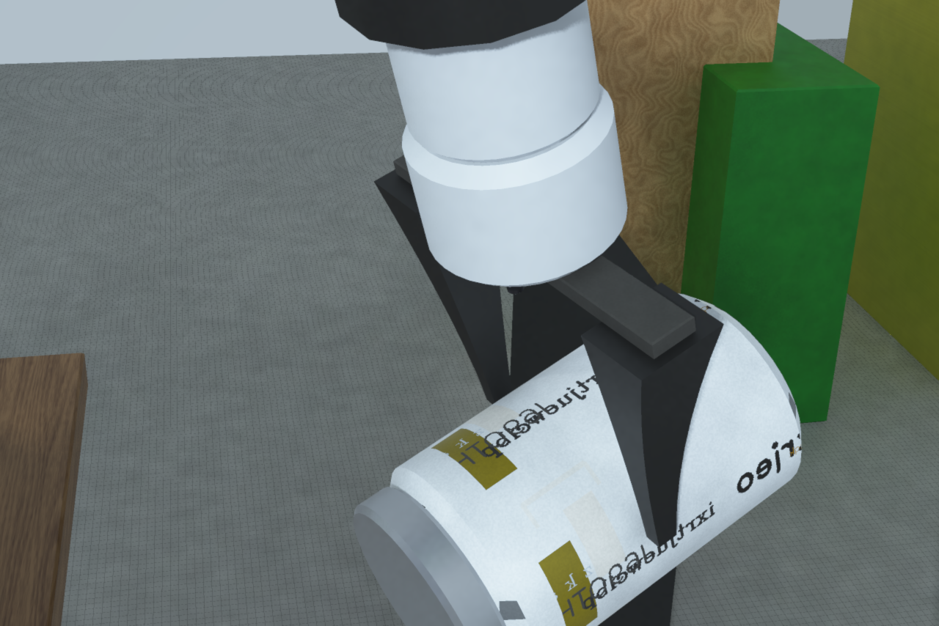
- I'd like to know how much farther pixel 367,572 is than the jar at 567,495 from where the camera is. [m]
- About 1.83 m.
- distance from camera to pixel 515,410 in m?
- About 0.46 m.
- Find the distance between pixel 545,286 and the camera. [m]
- About 2.06 m.
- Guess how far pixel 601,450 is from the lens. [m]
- About 0.44 m.
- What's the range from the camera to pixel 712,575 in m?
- About 2.28 m.
